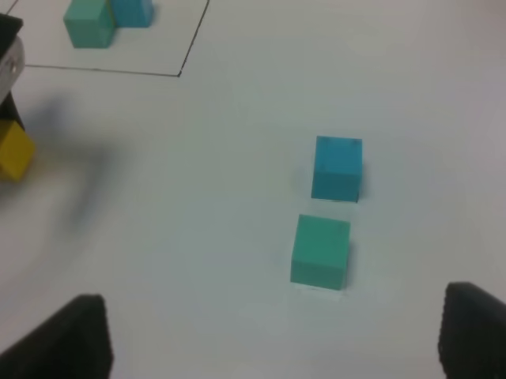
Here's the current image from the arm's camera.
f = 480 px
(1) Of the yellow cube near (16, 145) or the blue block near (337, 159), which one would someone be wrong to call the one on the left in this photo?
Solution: The blue block.
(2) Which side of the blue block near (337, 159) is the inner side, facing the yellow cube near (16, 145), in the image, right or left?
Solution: Left.
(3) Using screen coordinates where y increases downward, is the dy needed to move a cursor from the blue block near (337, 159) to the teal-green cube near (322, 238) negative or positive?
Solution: Positive.
